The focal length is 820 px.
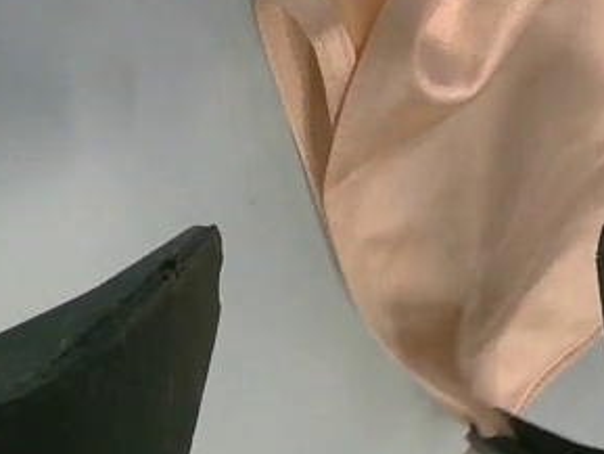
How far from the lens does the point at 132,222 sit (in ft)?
0.610

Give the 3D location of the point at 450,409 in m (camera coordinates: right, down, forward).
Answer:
(0.056, 0.068, 0.309)

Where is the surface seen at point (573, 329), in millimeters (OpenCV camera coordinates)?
(110, 42, 324)

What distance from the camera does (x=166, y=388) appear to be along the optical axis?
0.402 ft

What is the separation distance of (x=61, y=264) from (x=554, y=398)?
0.855ft

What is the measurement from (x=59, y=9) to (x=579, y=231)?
0.204 meters

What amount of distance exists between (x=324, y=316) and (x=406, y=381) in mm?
61

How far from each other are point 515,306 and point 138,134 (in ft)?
0.541

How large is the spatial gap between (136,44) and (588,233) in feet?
0.631

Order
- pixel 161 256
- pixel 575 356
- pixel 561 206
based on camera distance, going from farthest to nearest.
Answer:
pixel 575 356 > pixel 561 206 > pixel 161 256

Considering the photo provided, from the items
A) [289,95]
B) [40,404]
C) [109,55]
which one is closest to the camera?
[40,404]

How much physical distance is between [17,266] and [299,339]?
87 mm

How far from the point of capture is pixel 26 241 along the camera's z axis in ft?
0.571

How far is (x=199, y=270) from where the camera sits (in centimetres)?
13.8

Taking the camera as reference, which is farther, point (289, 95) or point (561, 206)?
point (561, 206)

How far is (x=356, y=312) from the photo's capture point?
247mm

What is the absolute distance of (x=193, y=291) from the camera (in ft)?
0.444

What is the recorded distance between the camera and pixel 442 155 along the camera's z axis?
23.0 centimetres

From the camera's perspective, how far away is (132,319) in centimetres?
10.8

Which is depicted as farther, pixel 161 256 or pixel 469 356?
pixel 469 356

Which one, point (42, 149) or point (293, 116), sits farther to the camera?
point (293, 116)

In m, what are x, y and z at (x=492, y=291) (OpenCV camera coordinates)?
(0.065, 0.022, 0.277)

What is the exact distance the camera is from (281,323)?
22.9cm
